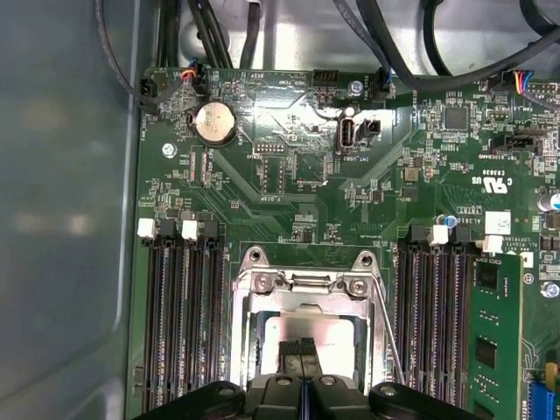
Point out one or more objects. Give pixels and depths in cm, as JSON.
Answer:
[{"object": "socket", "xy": [387, 328], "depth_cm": 17.0}, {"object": "cpu cover", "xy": [306, 282], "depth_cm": 16.9}]

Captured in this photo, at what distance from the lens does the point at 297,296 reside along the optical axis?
167 millimetres

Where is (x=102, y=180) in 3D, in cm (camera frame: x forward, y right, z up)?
(15.1, -7.7, 1.4)

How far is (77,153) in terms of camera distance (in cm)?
13.3

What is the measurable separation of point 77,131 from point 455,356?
0.195 m

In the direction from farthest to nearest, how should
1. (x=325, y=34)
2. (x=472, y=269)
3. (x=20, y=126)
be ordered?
(x=325, y=34), (x=472, y=269), (x=20, y=126)

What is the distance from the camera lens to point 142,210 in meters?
0.177

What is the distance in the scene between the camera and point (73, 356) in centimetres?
13.4

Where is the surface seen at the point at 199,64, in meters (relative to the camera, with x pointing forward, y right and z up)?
(0.162, -0.037, 0.070)

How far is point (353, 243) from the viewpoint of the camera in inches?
6.89

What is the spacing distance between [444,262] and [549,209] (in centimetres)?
6.2

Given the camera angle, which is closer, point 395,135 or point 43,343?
point 43,343

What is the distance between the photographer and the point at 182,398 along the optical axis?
9.5 centimetres

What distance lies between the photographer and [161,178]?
7.01 inches

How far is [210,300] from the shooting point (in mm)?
172

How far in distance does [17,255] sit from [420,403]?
4.99 inches

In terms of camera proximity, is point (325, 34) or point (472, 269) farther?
point (325, 34)

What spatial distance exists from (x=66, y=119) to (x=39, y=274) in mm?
56
